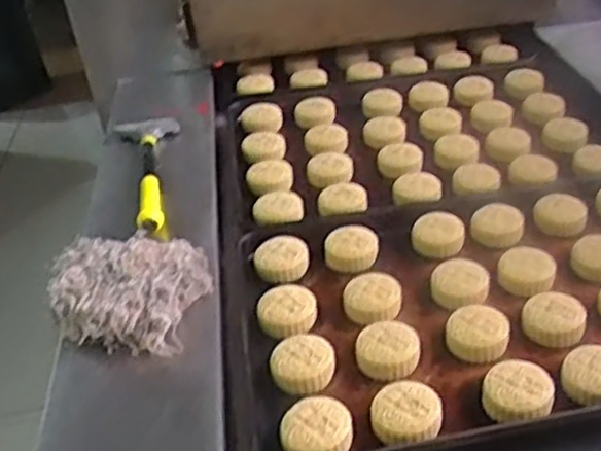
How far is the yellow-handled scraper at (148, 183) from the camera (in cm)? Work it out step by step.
Endpoints: (161, 118), (161, 240)
True size ≈ 17.8 cm
Size in pixels = 240 − 118 = 122 px
Focal length ≈ 740 px
Depth = focal length × true size / size in pixels = 740 × 17.8 / 122 = 108.0 cm
